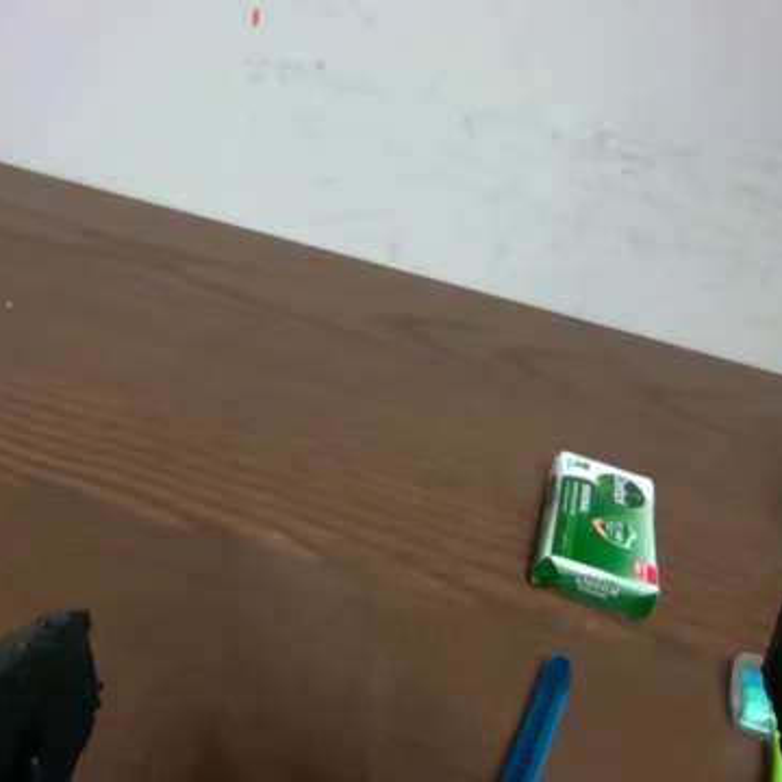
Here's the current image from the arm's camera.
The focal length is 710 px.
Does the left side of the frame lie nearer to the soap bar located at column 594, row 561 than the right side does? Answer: No
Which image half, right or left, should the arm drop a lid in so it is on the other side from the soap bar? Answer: Left
